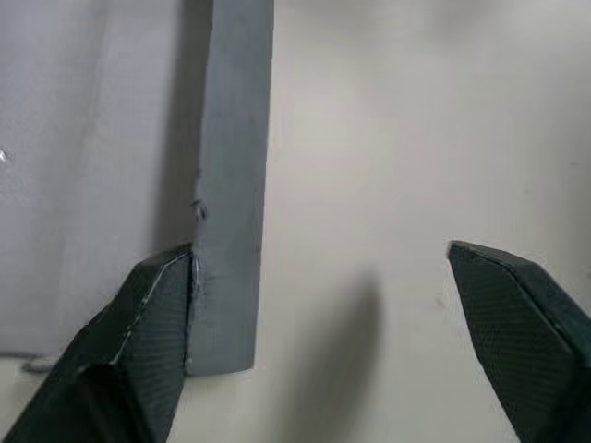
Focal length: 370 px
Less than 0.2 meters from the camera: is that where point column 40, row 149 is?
Yes.
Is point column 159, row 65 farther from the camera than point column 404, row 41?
No.
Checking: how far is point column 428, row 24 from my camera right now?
About 0.151 meters from the camera.
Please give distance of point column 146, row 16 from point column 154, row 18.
I get 0.004 meters.
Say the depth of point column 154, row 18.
Around 0.129 meters.
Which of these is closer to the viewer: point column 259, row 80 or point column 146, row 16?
I'd say point column 259, row 80.
